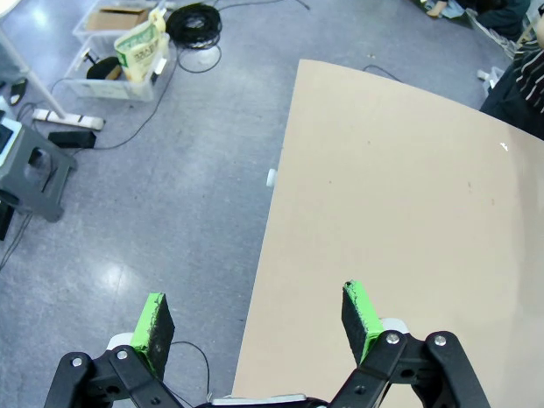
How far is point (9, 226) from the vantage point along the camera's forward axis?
1348 mm

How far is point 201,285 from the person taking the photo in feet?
4.202

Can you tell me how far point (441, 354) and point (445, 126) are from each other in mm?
524

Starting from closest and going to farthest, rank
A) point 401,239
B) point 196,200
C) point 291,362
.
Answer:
point 291,362
point 401,239
point 196,200

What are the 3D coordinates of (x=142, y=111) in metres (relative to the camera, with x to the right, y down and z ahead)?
(-0.684, -0.491, 1.540)

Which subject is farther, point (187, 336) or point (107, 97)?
point (107, 97)

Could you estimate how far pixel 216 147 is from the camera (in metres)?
1.477

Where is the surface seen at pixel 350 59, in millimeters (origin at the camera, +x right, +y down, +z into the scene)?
(460, -848, 1689)

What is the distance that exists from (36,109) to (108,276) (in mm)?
1230

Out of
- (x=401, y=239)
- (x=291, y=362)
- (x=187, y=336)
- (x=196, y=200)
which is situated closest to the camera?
(x=291, y=362)

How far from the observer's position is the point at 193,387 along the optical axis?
3.763ft

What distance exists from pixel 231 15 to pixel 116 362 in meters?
2.121

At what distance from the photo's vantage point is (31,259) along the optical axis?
1.298 meters

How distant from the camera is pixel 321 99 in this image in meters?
0.495

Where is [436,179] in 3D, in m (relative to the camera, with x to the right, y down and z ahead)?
(0.264, -0.040, 0.463)

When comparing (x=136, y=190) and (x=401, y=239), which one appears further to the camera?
(x=136, y=190)

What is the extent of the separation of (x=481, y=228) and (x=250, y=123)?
1244mm

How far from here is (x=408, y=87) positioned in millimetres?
519

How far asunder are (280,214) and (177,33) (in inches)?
67.64

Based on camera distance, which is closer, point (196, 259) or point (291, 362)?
point (291, 362)

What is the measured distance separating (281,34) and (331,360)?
1.825 m

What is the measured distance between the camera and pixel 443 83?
5.556 feet

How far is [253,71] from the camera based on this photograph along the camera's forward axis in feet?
5.338
